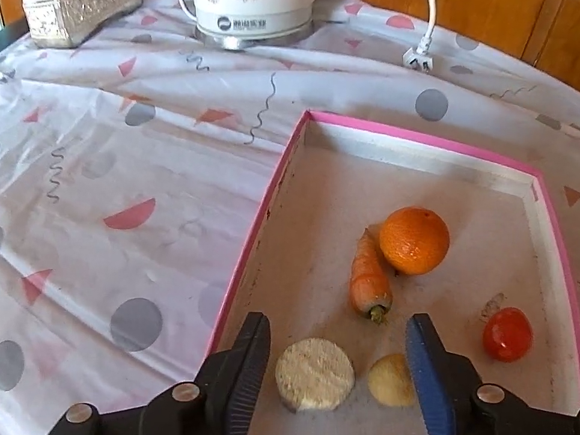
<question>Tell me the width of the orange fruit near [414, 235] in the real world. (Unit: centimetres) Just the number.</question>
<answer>3.8</answer>
